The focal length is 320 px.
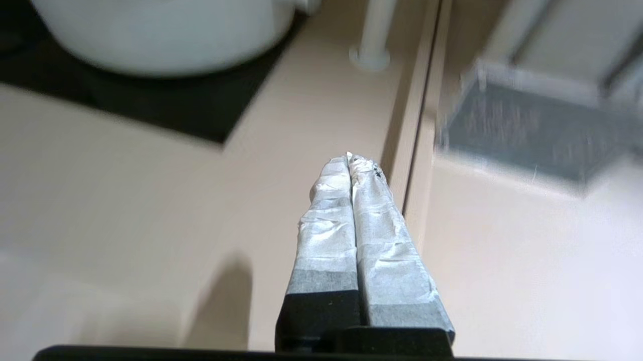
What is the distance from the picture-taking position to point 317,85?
418mm

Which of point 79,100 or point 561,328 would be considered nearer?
point 561,328

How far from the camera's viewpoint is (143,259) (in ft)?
0.916

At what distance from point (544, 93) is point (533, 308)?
0.186 m

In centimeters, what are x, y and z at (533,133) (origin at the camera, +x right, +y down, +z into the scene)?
(20.7, -4.7, 31.4)

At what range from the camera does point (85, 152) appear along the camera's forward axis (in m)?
0.335

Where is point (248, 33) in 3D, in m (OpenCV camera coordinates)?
(-0.085, -0.169, 0.366)

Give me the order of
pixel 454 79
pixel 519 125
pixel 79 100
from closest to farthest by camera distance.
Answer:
pixel 519 125
pixel 79 100
pixel 454 79

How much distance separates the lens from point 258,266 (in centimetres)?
28.3

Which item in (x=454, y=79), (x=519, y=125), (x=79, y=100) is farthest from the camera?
(x=454, y=79)

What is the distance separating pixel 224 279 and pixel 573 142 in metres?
0.350

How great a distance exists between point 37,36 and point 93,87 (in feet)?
0.438

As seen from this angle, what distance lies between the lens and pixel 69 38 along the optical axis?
33.4 cm

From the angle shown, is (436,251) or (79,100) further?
(79,100)

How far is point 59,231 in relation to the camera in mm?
288

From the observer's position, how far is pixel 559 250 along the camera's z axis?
0.308 meters

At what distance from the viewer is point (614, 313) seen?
27.7 cm

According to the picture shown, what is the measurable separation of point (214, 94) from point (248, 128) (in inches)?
2.76

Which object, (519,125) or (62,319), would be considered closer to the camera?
(62,319)

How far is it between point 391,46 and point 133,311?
44.9 cm

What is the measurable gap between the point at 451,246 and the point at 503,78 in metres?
0.157

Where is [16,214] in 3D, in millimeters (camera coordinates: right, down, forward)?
(-281, 30, 293)

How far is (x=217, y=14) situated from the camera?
1.068ft
